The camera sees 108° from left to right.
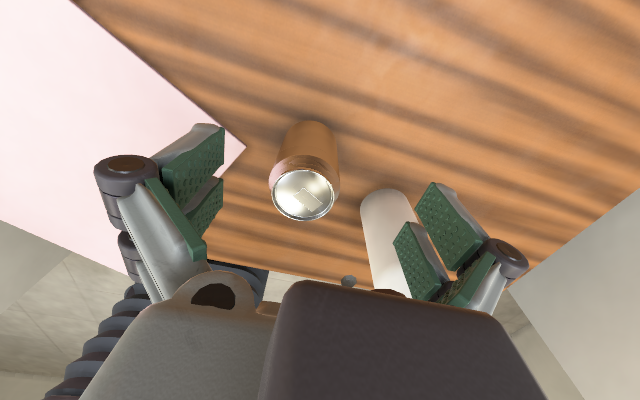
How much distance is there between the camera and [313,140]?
220 millimetres

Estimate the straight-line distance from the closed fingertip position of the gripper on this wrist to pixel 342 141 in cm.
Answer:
17.6

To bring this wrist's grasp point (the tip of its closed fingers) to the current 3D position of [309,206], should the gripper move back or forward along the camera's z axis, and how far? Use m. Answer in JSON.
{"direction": "forward", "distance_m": 0.072}

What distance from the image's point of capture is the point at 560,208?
350mm

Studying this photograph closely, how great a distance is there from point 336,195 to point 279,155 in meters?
0.065

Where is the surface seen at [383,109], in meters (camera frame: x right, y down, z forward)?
(0.074, -0.106, 0.271)

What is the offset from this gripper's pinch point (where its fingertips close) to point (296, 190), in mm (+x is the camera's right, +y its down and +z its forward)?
(-21, -5, 64)

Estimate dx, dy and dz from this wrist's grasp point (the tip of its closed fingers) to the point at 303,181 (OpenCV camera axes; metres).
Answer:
(-0.015, -0.012, 0.058)

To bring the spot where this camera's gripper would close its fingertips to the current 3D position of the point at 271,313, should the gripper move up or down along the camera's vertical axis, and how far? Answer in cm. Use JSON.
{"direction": "down", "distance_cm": 2.8}

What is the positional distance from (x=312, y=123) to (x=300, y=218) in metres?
0.112

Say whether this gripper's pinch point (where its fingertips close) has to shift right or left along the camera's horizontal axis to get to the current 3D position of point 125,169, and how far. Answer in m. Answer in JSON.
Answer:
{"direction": "left", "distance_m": 0.060}

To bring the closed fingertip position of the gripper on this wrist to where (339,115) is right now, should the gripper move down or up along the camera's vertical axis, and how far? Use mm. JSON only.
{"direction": "up", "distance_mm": 97}

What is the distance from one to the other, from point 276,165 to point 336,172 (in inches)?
2.06

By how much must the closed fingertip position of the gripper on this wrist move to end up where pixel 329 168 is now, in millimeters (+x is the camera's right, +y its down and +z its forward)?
(7, -23, 61)

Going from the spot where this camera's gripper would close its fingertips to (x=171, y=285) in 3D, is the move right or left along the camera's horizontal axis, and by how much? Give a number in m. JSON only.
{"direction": "left", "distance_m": 0.035}

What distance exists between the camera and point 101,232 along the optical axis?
39.2 cm

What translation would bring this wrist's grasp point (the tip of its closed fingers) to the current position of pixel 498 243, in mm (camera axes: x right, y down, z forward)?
(70, 21, -44)

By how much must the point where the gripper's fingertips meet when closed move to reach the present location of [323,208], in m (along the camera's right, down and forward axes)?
(0.002, 0.011, 0.074)

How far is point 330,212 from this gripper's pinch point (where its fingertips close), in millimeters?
229

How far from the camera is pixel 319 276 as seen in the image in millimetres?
460
